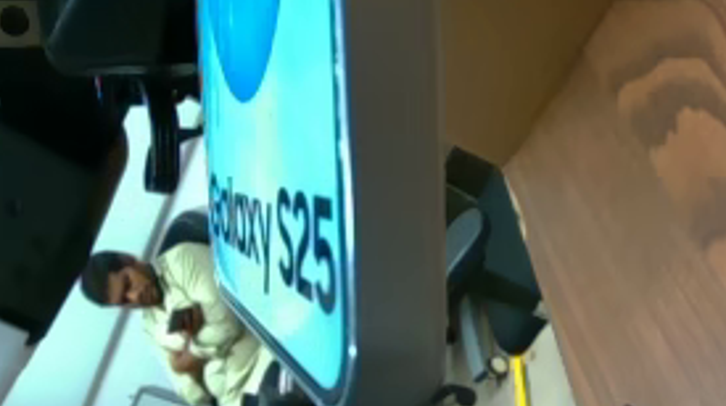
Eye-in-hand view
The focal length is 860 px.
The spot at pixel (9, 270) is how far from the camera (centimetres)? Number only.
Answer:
26.6
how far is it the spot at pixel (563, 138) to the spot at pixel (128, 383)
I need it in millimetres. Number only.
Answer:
2400
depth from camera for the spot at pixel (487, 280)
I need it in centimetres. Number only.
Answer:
138.7
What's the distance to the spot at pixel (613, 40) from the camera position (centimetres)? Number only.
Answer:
77.3
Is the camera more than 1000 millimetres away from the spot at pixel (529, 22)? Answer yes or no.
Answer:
no
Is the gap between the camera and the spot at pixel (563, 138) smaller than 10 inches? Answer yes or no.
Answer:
no
